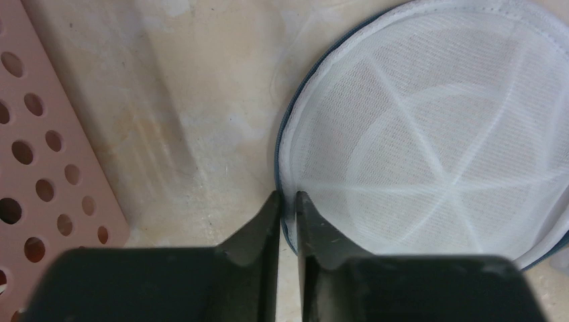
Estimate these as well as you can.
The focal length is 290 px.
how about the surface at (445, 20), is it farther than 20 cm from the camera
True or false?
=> False
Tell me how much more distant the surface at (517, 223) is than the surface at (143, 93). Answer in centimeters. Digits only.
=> 2.2
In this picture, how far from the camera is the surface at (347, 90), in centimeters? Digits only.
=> 13.5
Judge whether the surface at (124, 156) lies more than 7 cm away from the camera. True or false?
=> True
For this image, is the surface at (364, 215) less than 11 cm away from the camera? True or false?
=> False
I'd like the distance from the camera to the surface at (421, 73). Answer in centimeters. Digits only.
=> 13.3
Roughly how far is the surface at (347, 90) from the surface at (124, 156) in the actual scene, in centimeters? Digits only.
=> 11.3
